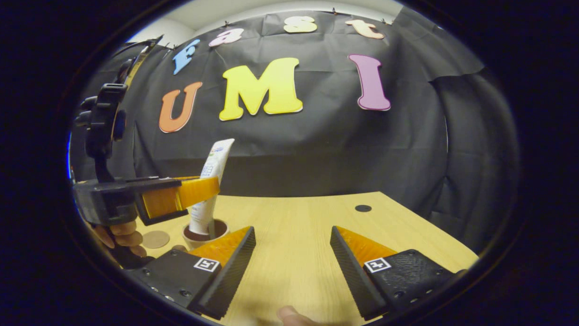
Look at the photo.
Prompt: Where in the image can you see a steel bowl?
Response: I don't see a steel bowl.

